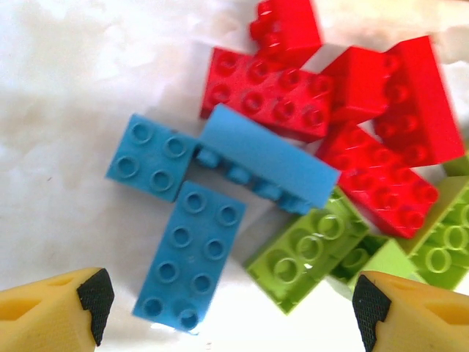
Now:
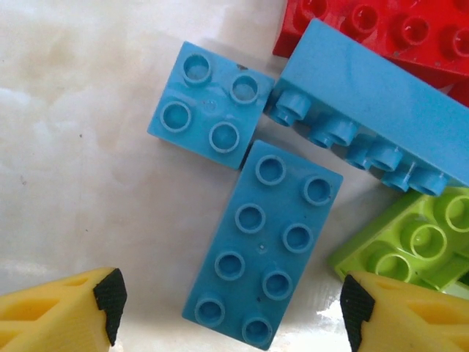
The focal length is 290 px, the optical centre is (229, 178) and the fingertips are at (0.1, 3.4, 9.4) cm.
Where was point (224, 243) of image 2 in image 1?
[163, 256]
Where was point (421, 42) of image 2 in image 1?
[292, 116]
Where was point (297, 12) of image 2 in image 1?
[211, 95]
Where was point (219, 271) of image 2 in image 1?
[160, 276]
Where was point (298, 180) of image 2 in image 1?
[214, 208]
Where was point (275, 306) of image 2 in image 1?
[201, 299]
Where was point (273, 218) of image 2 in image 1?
[198, 236]
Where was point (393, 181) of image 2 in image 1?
[282, 206]
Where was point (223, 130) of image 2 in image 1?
[161, 175]
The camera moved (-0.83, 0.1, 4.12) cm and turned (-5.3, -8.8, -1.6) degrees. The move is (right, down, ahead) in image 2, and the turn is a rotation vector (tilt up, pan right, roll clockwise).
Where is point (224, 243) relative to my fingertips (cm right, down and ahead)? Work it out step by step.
In image 1: (163, 256)
Lens distortion: small
With the camera's turn undone = (163, 256) rotated by (5.3, 8.8, 1.6) degrees = (208, 225)
Shift in y = 225 - 243 = -18 px
Pixels from centre = 225 - 178 = 47 px
Depth = (focal length · move down - pixels from centre · move ahead) / shift = (290 · 0.1 - 47 · 4.12) / (-18) = (29 - 193.64) / (-18) = -164.64 / (-18) = 9.1 cm
Right of the camera = (x - centre x) · depth / focal length = (224 - 229) · 9.1 / 290 = -0.2 cm
Down from the camera = (y - centre y) · depth / focal length = (243 - 178) · 9.1 / 290 = 2.0 cm
From the fingertips = (right, down, depth) - fingertips = (-0.2, 2.0, 9.1) - (0.1, 3.4, 9.4) = (-0.3, -1.4, -0.3) cm
Would closing now pinch that exact spot? maybe
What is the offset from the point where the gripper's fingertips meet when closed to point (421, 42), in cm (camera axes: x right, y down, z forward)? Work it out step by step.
In image 1: (292, 116)
Lens distortion: small
With the camera's turn undone = (292, 116) rotated by (5.3, 8.8, 1.6) degrees = (345, 86)
Shift in x = 345 - 421 = -76 px
Pixels from centre = 345 - 229 = 116 px
Depth = (focal length · move right - pixels from centre · move ahead) / shift = (290 · (-0.83) - 116 · 4.12) / (-76) = (-240.7 - 477.92) / (-76) = -718.62 / (-76) = 9.5 cm
Right of the camera ≈ 6.4 cm
Down from the camera ≈ -4.5 cm
From the fingertips = (right, down, depth) - fingertips = (6.4, -4.5, 9.5) - (0.1, 3.4, 9.4) = (6.3, -7.9, 0.1) cm
Would closing now pinch that exact spot? no
